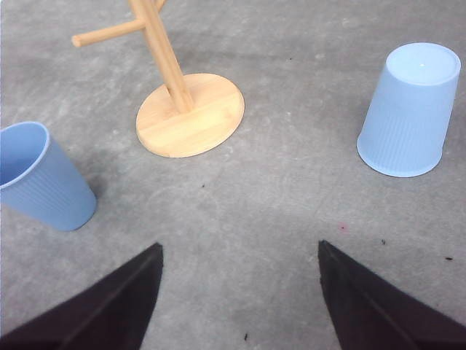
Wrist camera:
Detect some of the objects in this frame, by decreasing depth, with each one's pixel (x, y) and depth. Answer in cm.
1. wooden mug rack: [191, 114], 43.1 cm
2. blue plastic cup: [38, 180], 30.5 cm
3. blue plastic cup: [403, 133], 30.0 cm

